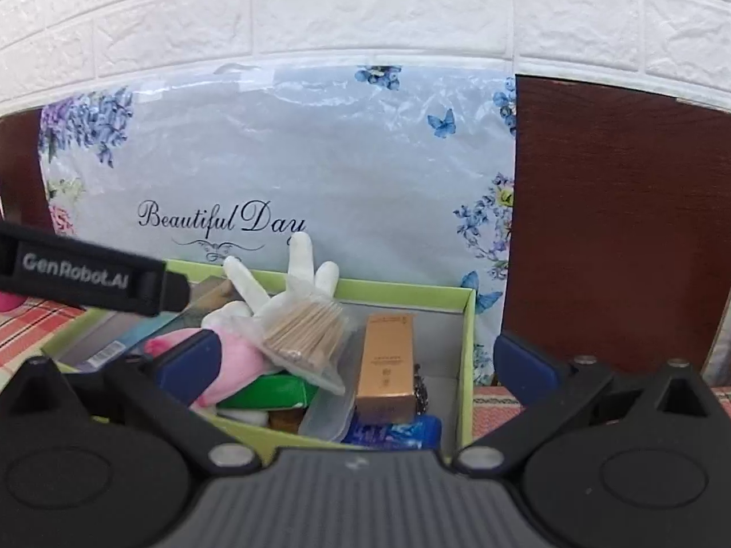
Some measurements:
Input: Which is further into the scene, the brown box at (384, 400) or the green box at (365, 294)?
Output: Probably the green box.
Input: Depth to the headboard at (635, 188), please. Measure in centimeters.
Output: 25.3 cm, roughly.
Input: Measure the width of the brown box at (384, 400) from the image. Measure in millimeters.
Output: I'd say 30 mm.
